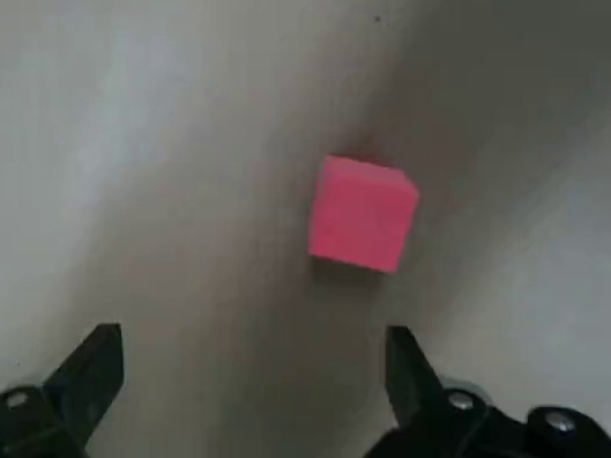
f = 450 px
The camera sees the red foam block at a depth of 11 inches.
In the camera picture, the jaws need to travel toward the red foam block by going up.
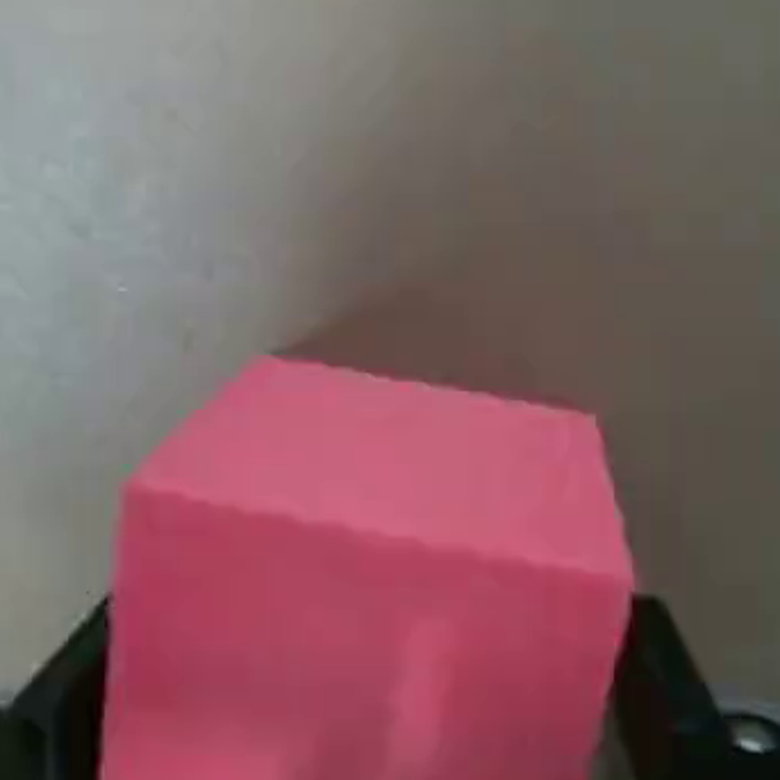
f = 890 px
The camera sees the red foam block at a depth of 4 inches.
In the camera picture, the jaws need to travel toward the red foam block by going up.
